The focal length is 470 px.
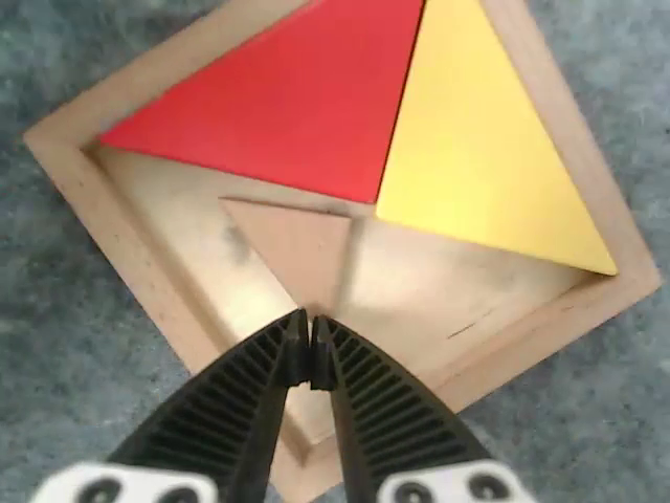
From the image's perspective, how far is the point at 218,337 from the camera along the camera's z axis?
128 millimetres

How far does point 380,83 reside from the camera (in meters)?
0.12

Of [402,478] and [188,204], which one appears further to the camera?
[188,204]

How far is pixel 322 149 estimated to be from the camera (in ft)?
0.39

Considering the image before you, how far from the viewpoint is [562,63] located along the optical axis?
13.0 centimetres

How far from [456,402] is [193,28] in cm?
11.9

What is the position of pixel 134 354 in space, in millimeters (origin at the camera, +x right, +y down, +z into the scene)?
(-59, 29, 132)

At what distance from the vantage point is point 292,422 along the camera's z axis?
136mm

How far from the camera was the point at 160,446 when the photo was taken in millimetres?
81

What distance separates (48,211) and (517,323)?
0.13 meters

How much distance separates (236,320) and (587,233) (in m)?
0.10

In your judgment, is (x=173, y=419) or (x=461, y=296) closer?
(x=173, y=419)

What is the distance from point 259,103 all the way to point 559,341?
102 millimetres

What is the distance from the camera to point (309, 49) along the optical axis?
0.12m

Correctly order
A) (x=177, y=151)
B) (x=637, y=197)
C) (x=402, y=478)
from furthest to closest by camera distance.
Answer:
(x=637, y=197) → (x=177, y=151) → (x=402, y=478)

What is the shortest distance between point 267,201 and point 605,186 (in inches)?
3.58

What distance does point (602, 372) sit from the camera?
144mm

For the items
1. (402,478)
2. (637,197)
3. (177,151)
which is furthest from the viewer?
(637,197)

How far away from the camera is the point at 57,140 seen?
0.379 ft

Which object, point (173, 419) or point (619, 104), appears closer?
point (173, 419)

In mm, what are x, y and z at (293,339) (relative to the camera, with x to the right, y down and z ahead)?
(-12, 20, 111)

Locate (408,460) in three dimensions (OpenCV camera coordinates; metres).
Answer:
(0.011, 0.035, 0.080)

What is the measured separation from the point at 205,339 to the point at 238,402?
0.04 m
